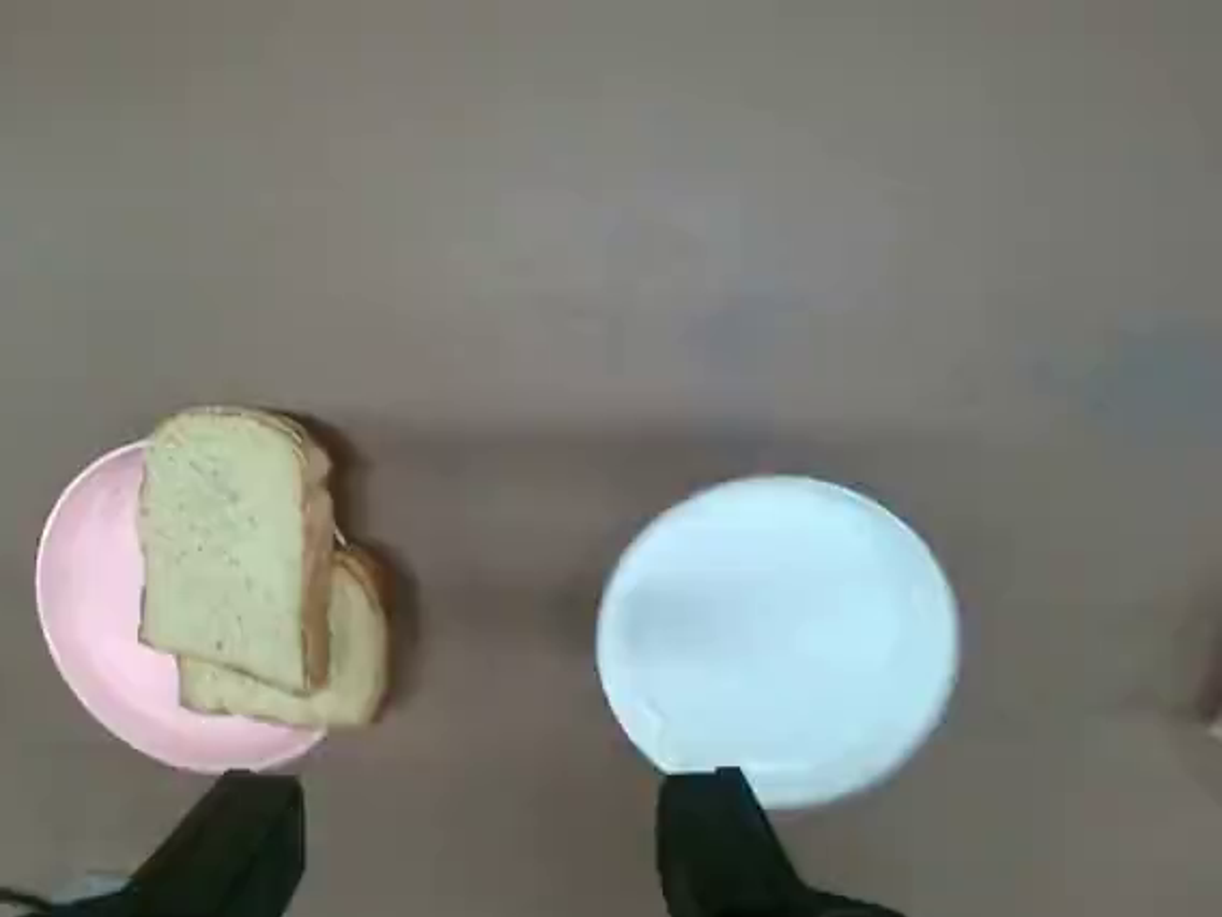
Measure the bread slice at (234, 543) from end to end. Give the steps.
Real span ≈ 13.9 cm
Edge pixels: (230, 668), (239, 410)
Span in pixels = √((239 − 230)² + (668 − 410)²) = 258 px
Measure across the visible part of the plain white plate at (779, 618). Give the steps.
Real span ≈ 18.8 cm
Edge pixels: (610, 580), (948, 695)
Span in pixels = √((948 − 610)² + (695 − 580)²) = 357 px
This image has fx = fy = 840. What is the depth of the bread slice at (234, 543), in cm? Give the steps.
Distance from the camera = focal length × real span ÷ span in pixels = 840 × 13.9 ÷ 258 = 45.3 cm
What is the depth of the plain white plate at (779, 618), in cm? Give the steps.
Distance from the camera = focal length × real span ÷ span in pixels = 840 × 18.8 ÷ 357 = 44.2 cm
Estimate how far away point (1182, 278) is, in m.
0.394
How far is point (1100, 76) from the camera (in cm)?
38.1
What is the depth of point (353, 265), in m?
0.442
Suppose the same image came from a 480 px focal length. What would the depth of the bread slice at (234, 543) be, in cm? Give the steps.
Distance from the camera = focal length × real span ÷ span in pixels = 480 × 13.9 ÷ 258 = 25.9 cm
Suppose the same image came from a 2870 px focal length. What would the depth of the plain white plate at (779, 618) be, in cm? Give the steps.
Distance from the camera = focal length × real span ÷ span in pixels = 2870 × 18.8 ÷ 357 = 151.1 cm
